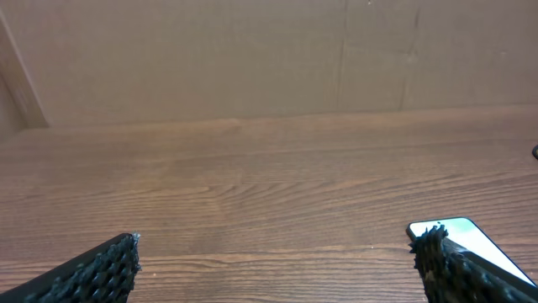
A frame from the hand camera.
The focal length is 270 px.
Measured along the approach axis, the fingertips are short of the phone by 152 mm.
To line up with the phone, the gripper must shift right.
